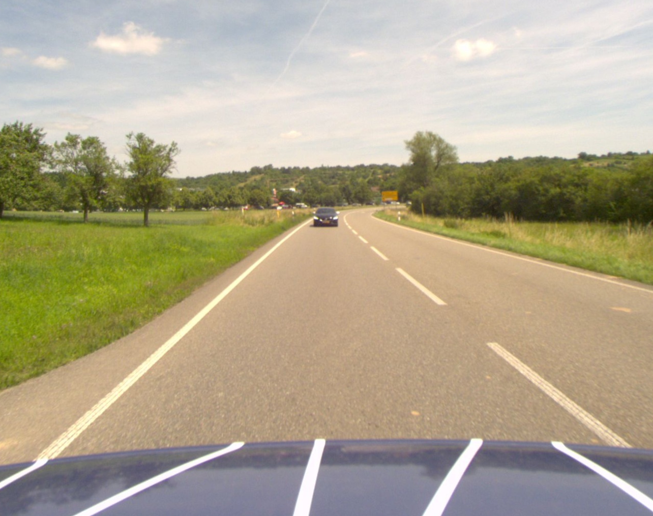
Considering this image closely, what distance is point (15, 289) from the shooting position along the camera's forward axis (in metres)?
8.05

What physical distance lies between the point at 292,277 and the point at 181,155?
2299cm

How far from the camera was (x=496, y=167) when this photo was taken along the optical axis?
5617 centimetres

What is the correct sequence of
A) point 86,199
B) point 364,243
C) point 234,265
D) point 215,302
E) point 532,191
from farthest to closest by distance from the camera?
point 532,191
point 86,199
point 364,243
point 234,265
point 215,302

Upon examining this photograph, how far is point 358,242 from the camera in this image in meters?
21.3

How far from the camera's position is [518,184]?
48017 millimetres

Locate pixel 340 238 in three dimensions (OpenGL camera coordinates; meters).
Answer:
(0.68, 1.08, -23.80)

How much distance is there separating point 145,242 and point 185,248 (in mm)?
1835

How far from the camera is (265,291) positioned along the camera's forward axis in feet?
30.2

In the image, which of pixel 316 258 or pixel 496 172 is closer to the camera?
pixel 316 258

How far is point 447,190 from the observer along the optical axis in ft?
225

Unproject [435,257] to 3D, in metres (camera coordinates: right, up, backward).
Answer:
(3.41, 0.07, -14.67)

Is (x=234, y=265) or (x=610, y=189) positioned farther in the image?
(x=610, y=189)

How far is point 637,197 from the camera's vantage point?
38.2 meters

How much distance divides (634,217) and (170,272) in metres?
39.8

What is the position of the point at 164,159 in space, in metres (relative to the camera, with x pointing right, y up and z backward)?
(-11.44, 6.93, -31.74)

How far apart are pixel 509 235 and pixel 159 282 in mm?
15436

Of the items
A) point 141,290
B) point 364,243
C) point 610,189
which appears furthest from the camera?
point 610,189

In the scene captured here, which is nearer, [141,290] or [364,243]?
[141,290]

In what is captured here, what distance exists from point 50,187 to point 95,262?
103ft

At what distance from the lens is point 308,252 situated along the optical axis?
53.2 ft

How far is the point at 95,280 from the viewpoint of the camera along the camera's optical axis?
10184 millimetres

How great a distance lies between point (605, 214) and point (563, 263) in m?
35.4
